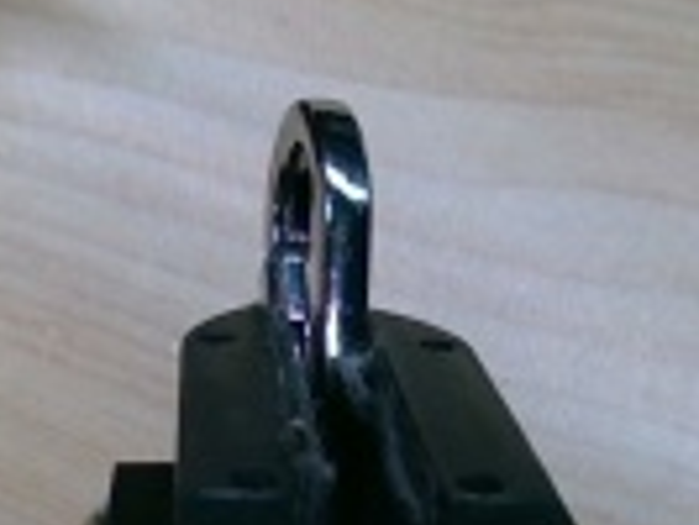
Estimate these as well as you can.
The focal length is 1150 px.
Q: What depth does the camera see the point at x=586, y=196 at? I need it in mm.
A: 203 millimeters
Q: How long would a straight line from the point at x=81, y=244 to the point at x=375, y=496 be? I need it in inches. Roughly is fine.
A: 4 inches
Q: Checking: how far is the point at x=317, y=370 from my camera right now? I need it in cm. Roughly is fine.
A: 10 centimeters
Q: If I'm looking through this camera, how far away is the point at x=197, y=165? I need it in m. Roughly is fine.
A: 0.20 meters
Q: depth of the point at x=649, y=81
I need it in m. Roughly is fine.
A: 0.21 meters
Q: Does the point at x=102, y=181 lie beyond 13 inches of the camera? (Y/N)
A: N
